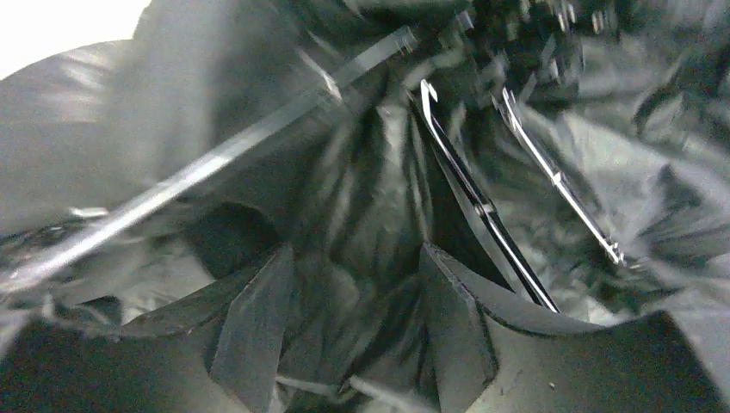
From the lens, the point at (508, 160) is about 0.161 metres away.
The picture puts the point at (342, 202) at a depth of 0.153 metres.
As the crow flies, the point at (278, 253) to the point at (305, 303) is 0.030 metres.
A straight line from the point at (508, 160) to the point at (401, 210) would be 0.052 metres long.
